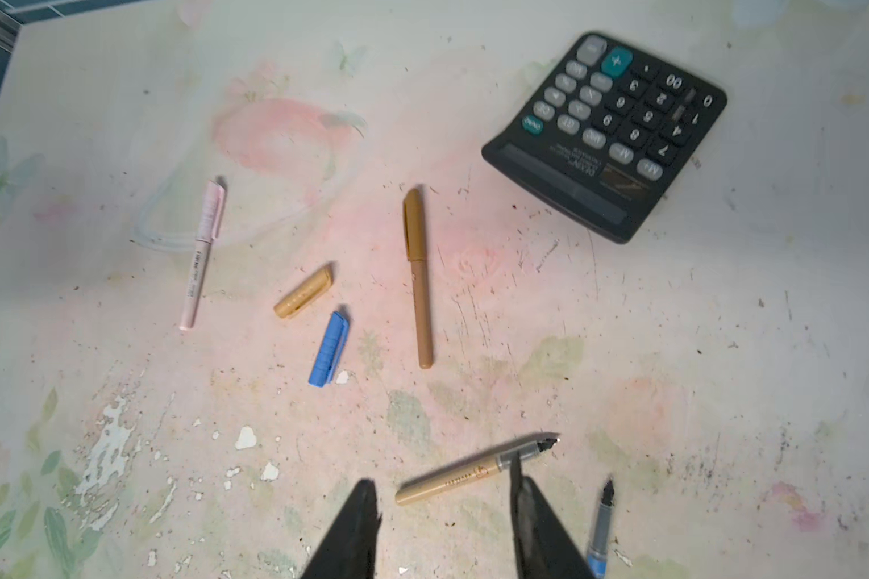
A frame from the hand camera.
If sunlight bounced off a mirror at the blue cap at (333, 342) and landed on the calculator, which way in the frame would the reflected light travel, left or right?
right
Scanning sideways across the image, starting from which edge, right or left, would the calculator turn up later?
left
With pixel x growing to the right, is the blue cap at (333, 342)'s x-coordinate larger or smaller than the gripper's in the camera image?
smaller
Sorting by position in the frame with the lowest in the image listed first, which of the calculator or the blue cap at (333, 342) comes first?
the blue cap
